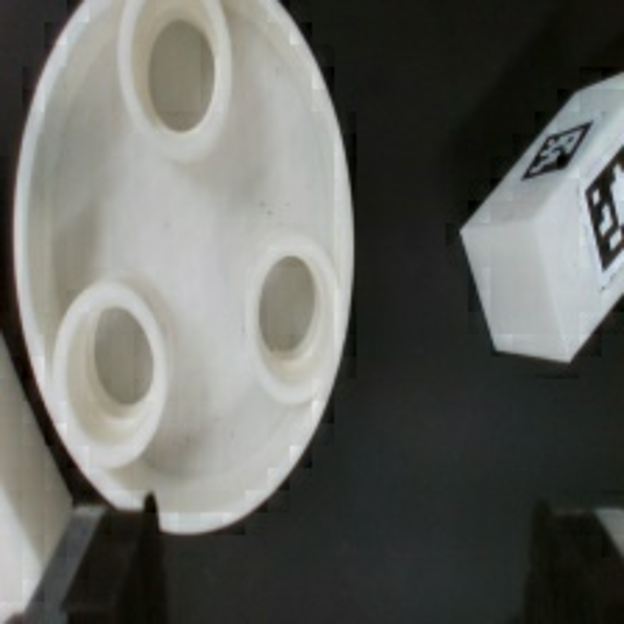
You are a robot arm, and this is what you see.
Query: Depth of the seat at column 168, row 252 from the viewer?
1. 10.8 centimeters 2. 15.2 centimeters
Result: 2
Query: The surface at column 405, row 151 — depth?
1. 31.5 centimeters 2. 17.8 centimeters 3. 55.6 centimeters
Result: 2
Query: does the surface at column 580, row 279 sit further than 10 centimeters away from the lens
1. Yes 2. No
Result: 1
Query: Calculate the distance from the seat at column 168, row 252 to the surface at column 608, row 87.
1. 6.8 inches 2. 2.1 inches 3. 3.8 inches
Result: 1
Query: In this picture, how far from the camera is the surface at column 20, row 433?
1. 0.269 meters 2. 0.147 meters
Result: 2
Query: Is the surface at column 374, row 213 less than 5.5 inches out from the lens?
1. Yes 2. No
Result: 2
